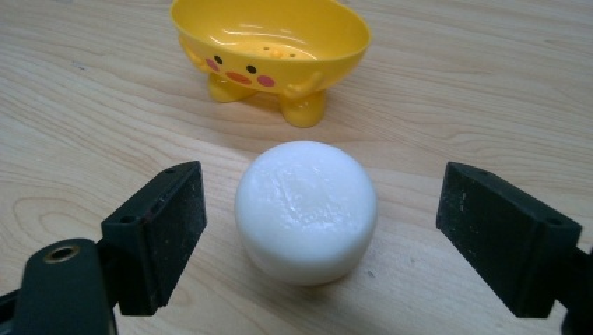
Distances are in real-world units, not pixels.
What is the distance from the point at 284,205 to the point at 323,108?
9.8cm

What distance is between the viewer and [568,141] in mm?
192

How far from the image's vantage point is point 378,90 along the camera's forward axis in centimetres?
22.2

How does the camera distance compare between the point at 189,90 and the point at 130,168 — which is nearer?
the point at 130,168

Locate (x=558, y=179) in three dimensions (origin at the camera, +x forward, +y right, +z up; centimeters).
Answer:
(17.6, 15.4, -0.7)

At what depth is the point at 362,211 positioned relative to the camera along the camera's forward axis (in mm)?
127

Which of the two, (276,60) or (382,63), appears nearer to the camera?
(276,60)

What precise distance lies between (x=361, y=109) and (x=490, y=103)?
91 mm

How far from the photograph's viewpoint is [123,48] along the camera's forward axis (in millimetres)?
259

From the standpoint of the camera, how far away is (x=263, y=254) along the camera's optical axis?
0.406 ft

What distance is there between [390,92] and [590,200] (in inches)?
5.14

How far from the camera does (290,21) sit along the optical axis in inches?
8.23

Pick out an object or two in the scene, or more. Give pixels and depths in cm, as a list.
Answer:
- white soap [305, 210]: 12.7 cm
- yellow soap dish [272, 46]: 21.4 cm

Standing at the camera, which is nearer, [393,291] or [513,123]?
[393,291]

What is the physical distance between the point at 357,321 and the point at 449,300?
4.5cm

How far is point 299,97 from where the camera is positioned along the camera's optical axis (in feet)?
0.570

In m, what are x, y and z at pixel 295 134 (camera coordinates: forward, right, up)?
(0.199, 0.000, 0.021)

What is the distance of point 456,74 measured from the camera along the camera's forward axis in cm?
23.1
